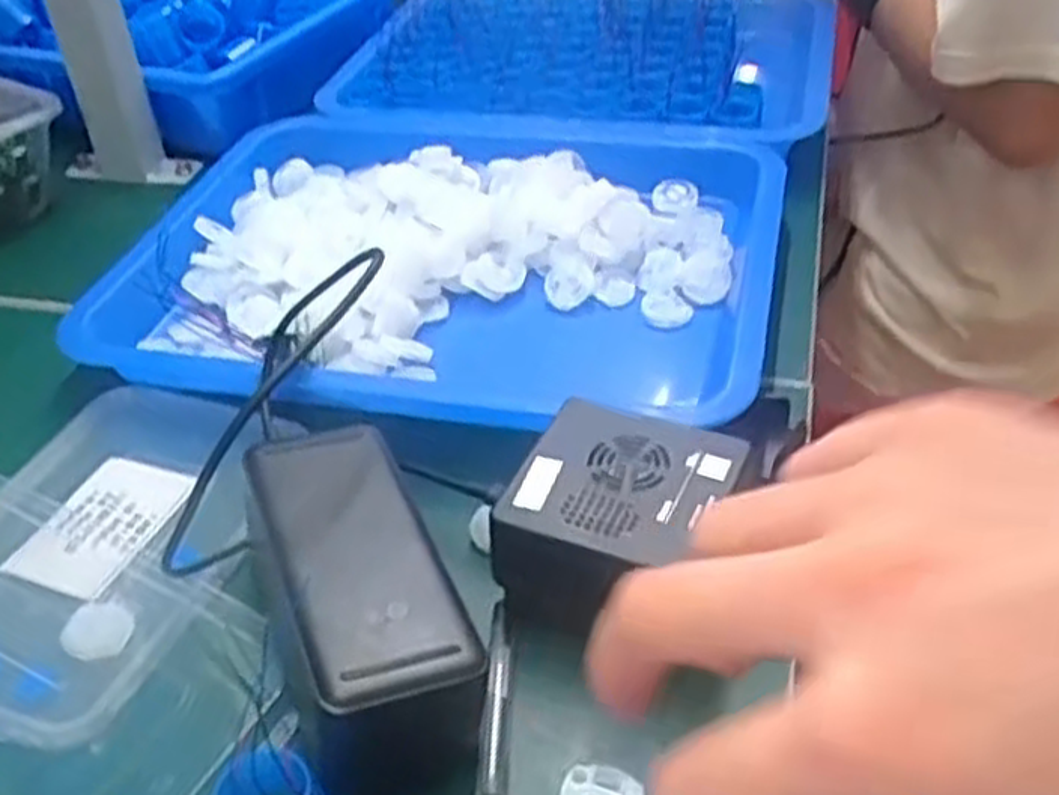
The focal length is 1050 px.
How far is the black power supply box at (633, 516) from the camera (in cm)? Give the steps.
Endpoints: (669, 421), (530, 620)
Actual size ≈ 9.0 cm
Apparent size = √((669 − 530)² + (620 − 421)²) = 243 px
Depth = focal length × actual size ÷ apparent size = 1050 × 9.0 ÷ 243 = 38.9 cm
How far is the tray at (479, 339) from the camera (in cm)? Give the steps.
Endpoints: (63, 317), (762, 367)
Actual size ≈ 37.4 cm
Apparent size = √((762 − 63)² + (367 − 317)²) = 701 px
Depth = focal length × actual size ÷ apparent size = 1050 × 37.4 ÷ 701 = 56.0 cm
